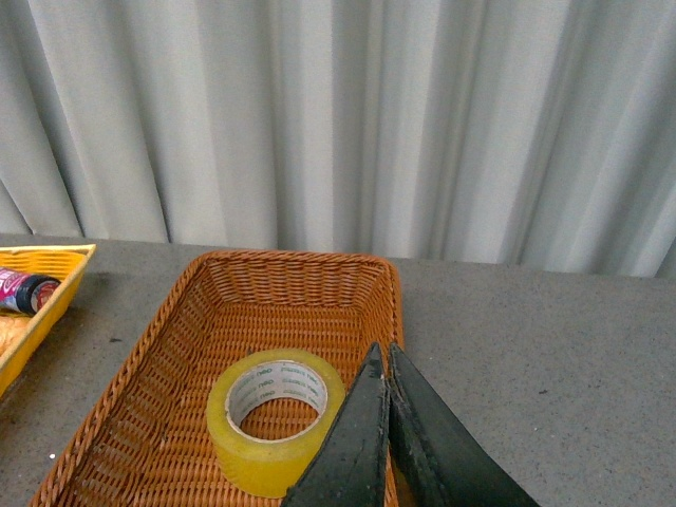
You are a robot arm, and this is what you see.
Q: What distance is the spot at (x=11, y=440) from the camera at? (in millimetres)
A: About 372 millimetres
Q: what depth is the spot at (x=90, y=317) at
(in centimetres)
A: About 51.3 centimetres
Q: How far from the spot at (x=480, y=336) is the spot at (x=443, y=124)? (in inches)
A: About 10.9 inches
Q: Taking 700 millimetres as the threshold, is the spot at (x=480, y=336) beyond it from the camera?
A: No
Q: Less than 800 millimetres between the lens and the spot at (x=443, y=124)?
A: Yes
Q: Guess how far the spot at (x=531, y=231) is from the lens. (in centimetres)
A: About 63.7 centimetres
